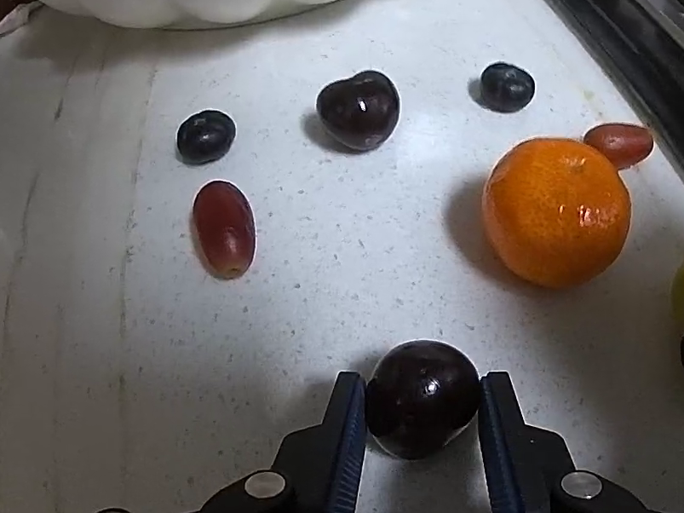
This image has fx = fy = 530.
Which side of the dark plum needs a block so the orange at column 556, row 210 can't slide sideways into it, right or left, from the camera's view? right
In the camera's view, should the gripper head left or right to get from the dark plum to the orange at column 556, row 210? right
